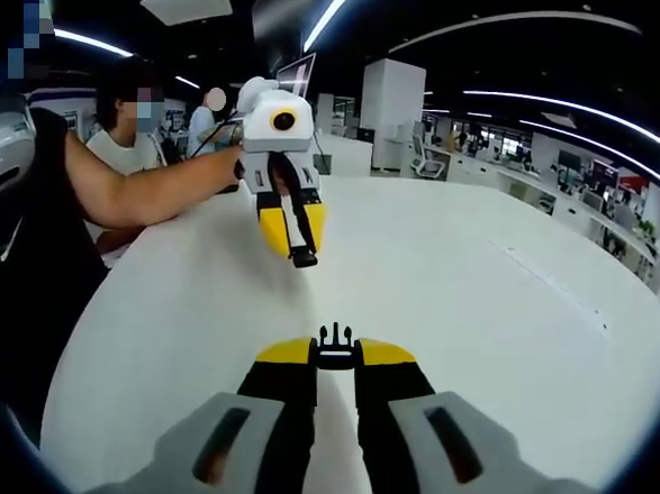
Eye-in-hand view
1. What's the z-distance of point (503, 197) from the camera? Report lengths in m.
0.698
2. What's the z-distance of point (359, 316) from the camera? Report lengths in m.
0.200
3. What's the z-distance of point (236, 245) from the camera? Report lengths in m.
0.295
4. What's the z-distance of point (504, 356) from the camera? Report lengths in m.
0.147
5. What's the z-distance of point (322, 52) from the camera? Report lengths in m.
3.813
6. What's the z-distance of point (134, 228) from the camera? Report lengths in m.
0.301
